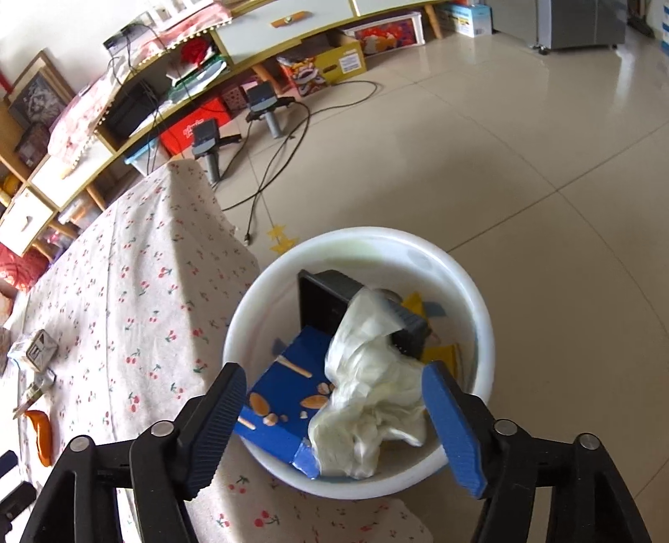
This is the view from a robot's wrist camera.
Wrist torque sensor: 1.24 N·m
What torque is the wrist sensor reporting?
The wrist sensor is reporting 1.24 N·m.
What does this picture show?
A gripper's view looks down on a round white bin with packaging and a crumpled plastic bag inside, next to a cherry-print cloth, with a cluttered low cabinet across the tiled floor.
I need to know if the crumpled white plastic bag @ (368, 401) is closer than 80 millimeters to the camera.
no
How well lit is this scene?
Fairly bright, with soft indoor light
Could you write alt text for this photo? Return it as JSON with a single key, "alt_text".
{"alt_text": "Two black gripper jaws in front of a round white bin holding discarded packaging, beside a cherry-patterned cloth on a tiled floor."}
